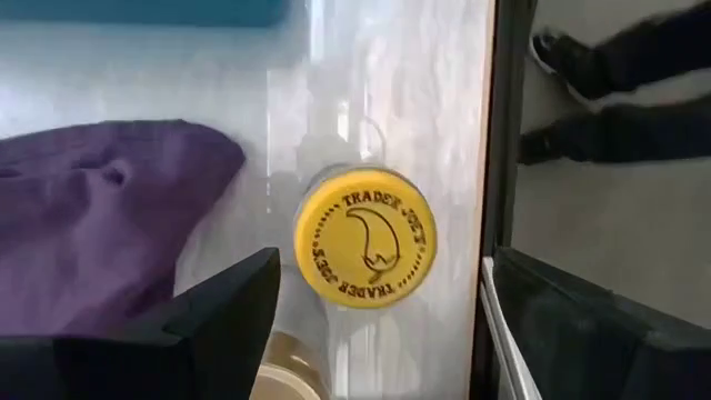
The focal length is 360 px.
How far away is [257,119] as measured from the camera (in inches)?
8.74

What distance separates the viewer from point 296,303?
0.240m

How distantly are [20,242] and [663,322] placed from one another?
0.705ft

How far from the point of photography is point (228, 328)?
0.236 feet

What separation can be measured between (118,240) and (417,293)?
0.180m

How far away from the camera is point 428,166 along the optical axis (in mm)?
240

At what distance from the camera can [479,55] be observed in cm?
23.4

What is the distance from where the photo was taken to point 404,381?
259mm

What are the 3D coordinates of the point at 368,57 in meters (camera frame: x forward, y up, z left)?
(0.226, 0.092, -0.007)

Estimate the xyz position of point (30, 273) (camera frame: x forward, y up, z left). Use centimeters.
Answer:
(15.1, -3.0, 13.8)

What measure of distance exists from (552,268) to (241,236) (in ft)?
0.612

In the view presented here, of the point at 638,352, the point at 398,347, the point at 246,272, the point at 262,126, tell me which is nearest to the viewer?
the point at 638,352

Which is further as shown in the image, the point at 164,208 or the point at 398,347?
the point at 398,347

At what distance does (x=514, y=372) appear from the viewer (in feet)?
0.722

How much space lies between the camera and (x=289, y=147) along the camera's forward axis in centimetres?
22.7

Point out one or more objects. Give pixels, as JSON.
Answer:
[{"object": "tan lid", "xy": [290, 377]}]

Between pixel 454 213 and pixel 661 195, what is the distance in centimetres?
118.2

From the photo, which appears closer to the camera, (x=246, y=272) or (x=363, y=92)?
(x=246, y=272)
